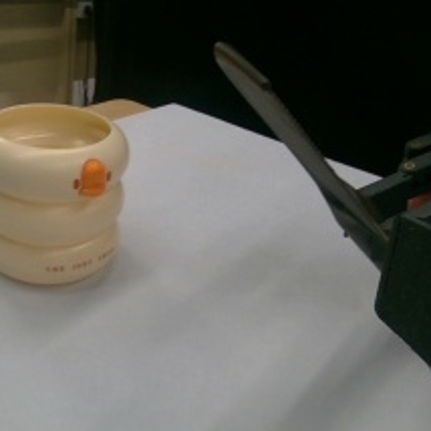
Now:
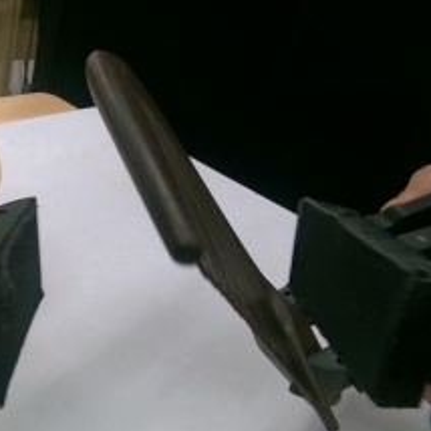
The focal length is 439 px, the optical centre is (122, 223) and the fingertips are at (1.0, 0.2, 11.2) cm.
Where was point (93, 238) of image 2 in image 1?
[194, 207]
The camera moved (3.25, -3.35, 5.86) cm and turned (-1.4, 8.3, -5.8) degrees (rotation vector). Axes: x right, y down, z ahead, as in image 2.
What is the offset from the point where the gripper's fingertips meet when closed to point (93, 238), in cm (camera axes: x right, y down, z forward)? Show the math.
Same point in image 1: (194, 207)
Lens distortion: small
Without the rotation = (194, 207) rotated by (1.4, -8.3, 5.8) degrees = (132, 201)
Disparity in x = 132 − 93 = 39 px
Pixels from centre = 132 − 122 = 10 px
Depth = (focal length × move right − pixels from centre × move ahead) ÷ disparity = (439 × 3.25 − 10 × 5.86) ÷ 39 = (1426.75 − 58.6) ÷ 39 = 1368.15 ÷ 39 = 35.1 cm
Right of the camera = (x − centre x) × depth ÷ focal length = (93 − 122) × 35.1 ÷ 439 = -2.3 cm
Down from the camera = (y − centre y) × depth ÷ focal length = (238 − 223) × 35.1 ÷ 439 = 1.2 cm
Offset = (right, down, depth) − fingertips = (-2.3, 1.2, 35.1) − (1.0, 0.2, 11.2) = (-3.3, 1.0, 23.9) cm
If I closed now, would that point be between the fingertips? no
